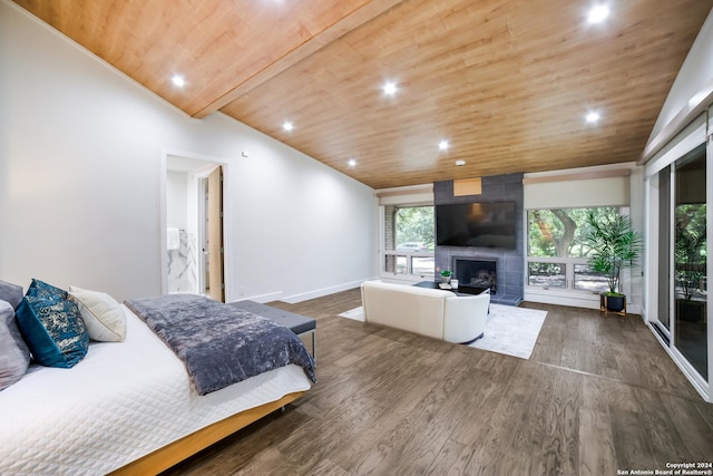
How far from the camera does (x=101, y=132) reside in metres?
3.58

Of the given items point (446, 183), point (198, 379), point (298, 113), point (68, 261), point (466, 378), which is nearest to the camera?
point (198, 379)

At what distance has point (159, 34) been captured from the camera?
297cm

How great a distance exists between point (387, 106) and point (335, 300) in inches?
139

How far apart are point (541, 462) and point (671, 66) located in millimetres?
3529

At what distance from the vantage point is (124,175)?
3.75 metres

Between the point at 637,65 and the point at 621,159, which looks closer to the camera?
the point at 637,65

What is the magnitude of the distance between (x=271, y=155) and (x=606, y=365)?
17.4 ft

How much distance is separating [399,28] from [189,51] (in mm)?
2141

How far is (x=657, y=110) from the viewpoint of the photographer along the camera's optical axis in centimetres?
340

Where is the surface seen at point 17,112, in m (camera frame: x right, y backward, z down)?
(-3.43, -3.07, -1.27)

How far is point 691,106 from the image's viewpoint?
7.63ft

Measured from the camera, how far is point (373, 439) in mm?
1883

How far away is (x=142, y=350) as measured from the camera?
184cm

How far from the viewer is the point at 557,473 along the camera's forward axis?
161 centimetres

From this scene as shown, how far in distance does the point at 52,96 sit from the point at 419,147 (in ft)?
15.3

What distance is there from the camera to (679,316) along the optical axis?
10.1 feet

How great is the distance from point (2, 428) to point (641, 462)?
3.02 m

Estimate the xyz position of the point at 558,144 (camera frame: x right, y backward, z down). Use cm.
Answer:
(293, -439, -135)

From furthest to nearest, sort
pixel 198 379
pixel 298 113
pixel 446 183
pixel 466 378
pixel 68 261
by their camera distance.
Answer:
1. pixel 446 183
2. pixel 298 113
3. pixel 68 261
4. pixel 466 378
5. pixel 198 379

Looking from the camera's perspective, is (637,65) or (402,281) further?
(402,281)

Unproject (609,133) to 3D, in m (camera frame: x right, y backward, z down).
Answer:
(3.30, -3.95, -1.36)

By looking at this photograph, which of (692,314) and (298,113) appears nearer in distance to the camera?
(692,314)
